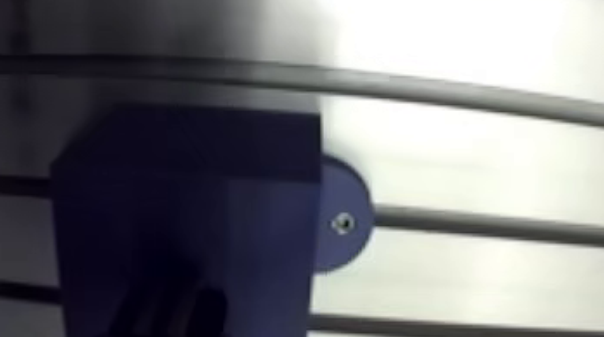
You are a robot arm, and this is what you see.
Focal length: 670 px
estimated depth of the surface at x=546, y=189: 0.244 metres
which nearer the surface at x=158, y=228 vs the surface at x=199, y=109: the surface at x=158, y=228
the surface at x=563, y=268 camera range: 0.256 metres
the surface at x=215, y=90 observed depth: 0.236 metres
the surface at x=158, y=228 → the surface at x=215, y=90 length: 0.074 metres
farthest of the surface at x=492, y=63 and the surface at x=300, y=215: the surface at x=492, y=63
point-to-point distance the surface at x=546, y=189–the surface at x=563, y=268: 0.038 metres
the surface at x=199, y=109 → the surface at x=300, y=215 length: 0.074 metres
